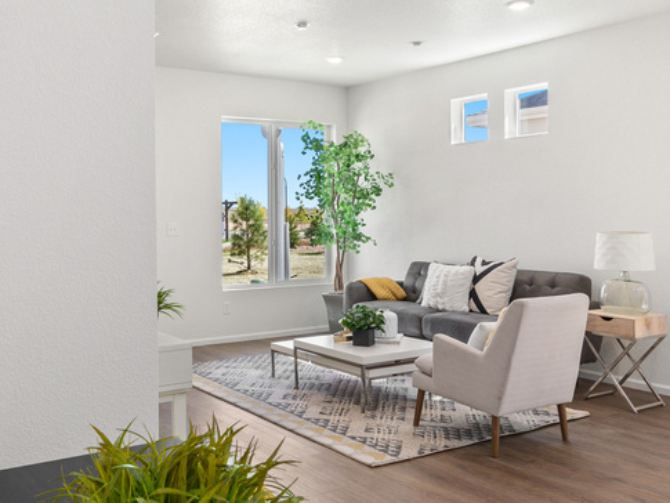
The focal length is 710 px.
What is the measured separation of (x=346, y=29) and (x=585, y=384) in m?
3.23

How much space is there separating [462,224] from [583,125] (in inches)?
56.3

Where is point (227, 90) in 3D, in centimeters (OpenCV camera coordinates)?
(-109, -161, 700)

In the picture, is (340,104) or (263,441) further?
(340,104)

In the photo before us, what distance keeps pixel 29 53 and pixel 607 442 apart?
373 cm

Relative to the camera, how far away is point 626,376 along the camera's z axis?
5.23m

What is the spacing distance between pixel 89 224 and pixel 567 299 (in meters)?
2.68

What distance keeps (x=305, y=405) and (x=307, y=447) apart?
85 cm

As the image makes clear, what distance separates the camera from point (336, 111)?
7927 mm

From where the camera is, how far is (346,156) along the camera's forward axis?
718cm

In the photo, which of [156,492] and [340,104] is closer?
[156,492]

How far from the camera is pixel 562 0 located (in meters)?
4.87

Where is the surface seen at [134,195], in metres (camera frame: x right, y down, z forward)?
(-0.66, -0.18, 2.27)

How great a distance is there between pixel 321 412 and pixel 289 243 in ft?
10.5

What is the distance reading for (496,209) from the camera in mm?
6479

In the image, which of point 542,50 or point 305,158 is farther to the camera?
point 305,158

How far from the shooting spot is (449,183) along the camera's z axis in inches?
271

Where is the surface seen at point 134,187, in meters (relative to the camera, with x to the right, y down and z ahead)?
(-0.66, -0.21, 2.27)

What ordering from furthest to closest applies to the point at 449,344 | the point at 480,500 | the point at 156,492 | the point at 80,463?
the point at 449,344 → the point at 480,500 → the point at 80,463 → the point at 156,492

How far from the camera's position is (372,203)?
290 inches

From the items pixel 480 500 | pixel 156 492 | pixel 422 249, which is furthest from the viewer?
pixel 422 249

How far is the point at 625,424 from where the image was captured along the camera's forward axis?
185 inches

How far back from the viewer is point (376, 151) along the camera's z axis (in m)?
7.59
